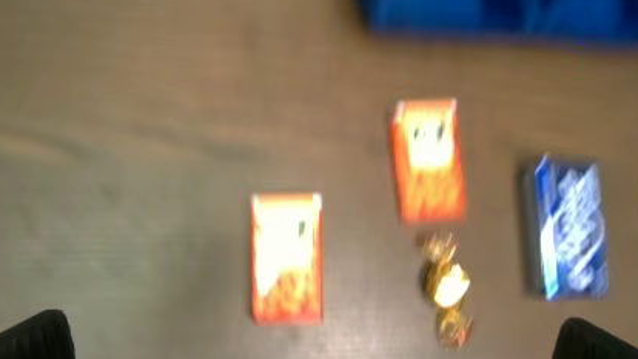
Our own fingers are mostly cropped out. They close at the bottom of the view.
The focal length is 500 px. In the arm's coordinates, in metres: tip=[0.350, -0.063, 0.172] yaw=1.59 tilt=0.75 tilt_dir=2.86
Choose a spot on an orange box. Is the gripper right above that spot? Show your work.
Orange box: at (287, 214)
Spot straight below the gripper: (235, 304)
Gap right in the image ~ 0.026 m
Gap up in the image ~ 0.050 m
Image right, in the arm's axes = (cos(yaw), sin(yaw)) = (cos(1.59), sin(1.59)) = (-0.019, 1.000)
Image up, in the arm's axes = (-sin(yaw), cos(yaw)) = (-1.000, -0.019)
Move = gap right * image right + gap up * image up = 0.026 * (-0.019, 1.000) + 0.050 * (-1.000, -0.019) = (-0.050, 0.025) m
Goal = tip + move = (0.350, -0.063) + (-0.050, 0.025) = (0.300, -0.038) m
Length of the move = sqrt((-0.050)**2 + 0.025**2) = 0.056 m
Lined up (within 0.02 m)? 0.056 >= 0.02, so no
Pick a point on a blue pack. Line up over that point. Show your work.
Blue pack: at (567, 231)
Spot straight below the gripper: (235, 304)
Gap right in the image ~ 0.185 m
Gap up in the image ~ 0.043 m
Image right, in the arm's axes = (cos(yaw), sin(yaw)) = (cos(1.59), sin(1.59)) = (-0.019, 1.000)
Image up, in the arm's axes = (-sin(yaw), cos(yaw)) = (-1.000, -0.019)
Move = gap right * image right + gap up * image up = 0.185 * (-0.019, 1.000) + 0.043 * (-1.000, -0.019) = (-0.047, 0.184) m
Goal = tip + move = (0.350, -0.063) + (-0.047, 0.184) = (0.303, 0.121) m
Length of the move = sqrt((-0.047)**2 + 0.184**2) = 0.190 m
Lined up already (within 0.02 m)? 0.190 >= 0.02, so no
